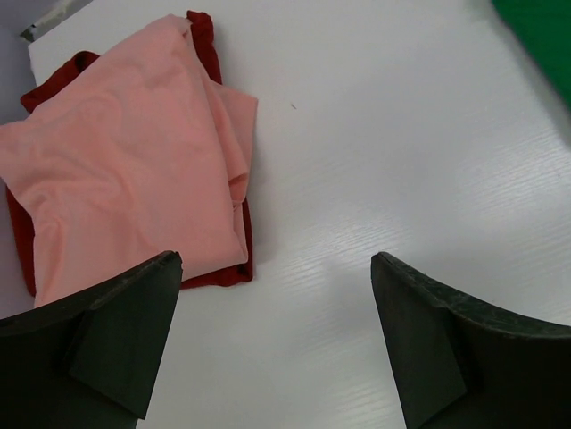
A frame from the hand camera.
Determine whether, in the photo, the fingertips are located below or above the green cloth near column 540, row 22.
below

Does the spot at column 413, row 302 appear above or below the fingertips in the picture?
below

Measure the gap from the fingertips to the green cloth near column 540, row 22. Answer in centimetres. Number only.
27.7

